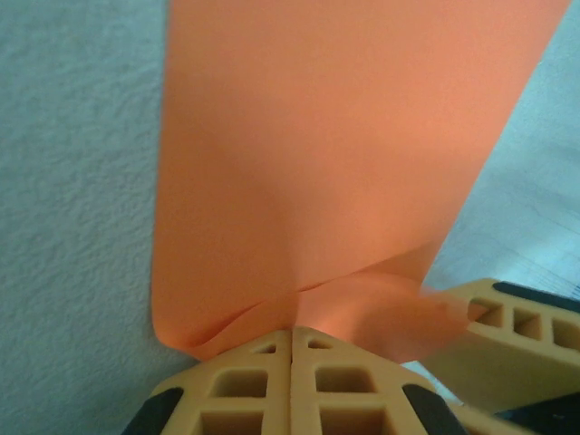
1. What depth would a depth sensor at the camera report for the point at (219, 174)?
5.8 centimetres
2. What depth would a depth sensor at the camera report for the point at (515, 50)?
9.3 centimetres
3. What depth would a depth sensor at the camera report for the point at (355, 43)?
6.1 centimetres
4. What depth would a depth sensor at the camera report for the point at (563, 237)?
25.9 centimetres
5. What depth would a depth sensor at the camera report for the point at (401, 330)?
12.3 centimetres
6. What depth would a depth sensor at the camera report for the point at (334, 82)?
6.2 centimetres
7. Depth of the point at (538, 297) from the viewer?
11.8 centimetres
